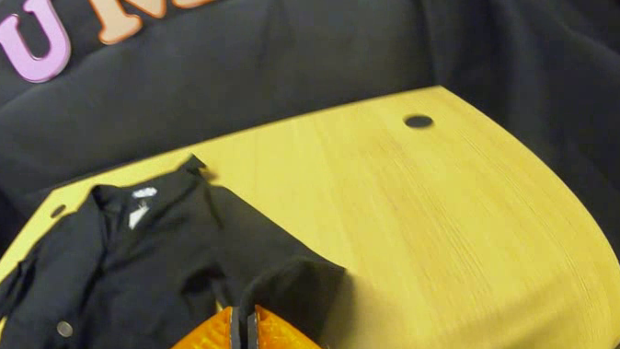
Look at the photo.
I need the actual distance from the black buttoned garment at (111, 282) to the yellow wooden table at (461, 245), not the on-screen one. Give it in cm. Approx. 43.6 centimetres
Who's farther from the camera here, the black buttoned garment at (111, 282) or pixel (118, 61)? Pixel (118, 61)
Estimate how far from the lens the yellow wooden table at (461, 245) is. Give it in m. Approx. 0.297 metres
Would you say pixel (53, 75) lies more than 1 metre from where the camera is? No
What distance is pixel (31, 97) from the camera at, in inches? Approx. 22.7 inches
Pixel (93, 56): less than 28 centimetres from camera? No
